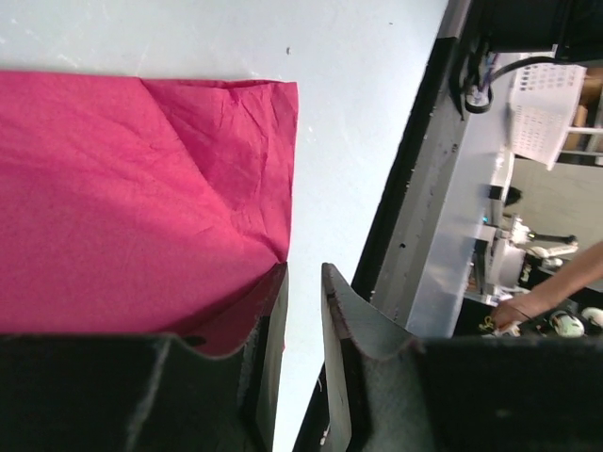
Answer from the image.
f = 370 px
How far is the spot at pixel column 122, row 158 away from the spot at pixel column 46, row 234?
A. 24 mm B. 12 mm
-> A
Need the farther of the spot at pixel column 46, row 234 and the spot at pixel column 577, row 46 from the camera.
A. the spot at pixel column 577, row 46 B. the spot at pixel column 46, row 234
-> A
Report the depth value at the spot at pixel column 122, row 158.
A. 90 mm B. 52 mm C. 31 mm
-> A
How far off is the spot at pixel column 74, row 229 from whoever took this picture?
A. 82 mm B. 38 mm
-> A
